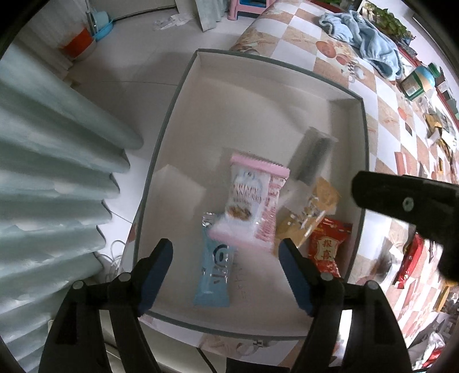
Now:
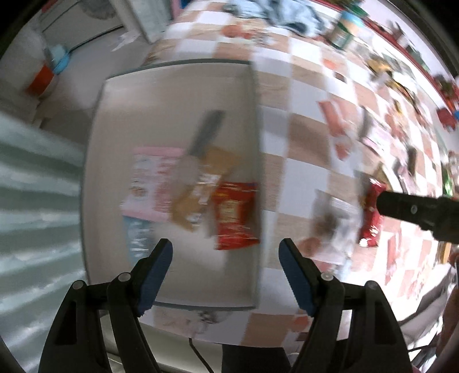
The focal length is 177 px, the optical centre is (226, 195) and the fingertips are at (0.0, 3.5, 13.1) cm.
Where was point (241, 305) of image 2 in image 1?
[295, 335]
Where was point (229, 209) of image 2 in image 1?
[328, 248]
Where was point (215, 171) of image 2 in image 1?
[322, 205]
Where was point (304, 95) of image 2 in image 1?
[385, 143]
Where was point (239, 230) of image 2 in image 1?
[332, 269]
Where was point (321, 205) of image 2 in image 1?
[381, 250]
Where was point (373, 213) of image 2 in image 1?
[410, 261]
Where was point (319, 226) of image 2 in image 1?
[375, 267]
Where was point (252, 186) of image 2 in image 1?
[348, 226]
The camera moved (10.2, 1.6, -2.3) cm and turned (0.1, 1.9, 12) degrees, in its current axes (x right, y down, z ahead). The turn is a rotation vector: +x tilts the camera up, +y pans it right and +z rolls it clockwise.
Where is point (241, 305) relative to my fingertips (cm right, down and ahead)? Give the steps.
Same point in image 1: (295, 335)
Lens distortion: too large to triangulate
Estimated depth ≈ 16.4 cm
Right of the camera ≈ 1.7 cm
Down from the camera ≈ 11.9 cm
Offset = (right, down, depth) − fingertips = (1.7, 11.9, 16.4) − (0.0, 3.5, 13.1) = (1.7, 8.4, 3.3) cm
Between the fingers? no
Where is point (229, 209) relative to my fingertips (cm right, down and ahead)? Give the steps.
Same point in image 1: (328, 248)
Lens distortion: too large to triangulate
Estimated depth ≈ 18.3 cm
Right of the camera = (x − centre x) × depth ÷ focal length = (229 − 226) × 18.3 ÷ 177 = 0.3 cm
Down from the camera = (y − centre y) × depth ÷ focal length = (209 − 195) × 18.3 ÷ 177 = 1.4 cm
Offset = (right, down, depth) − fingertips = (0.3, 1.4, 18.3) − (0.0, 3.5, 13.1) = (0.3, -2.1, 5.2) cm
Between the fingers? no
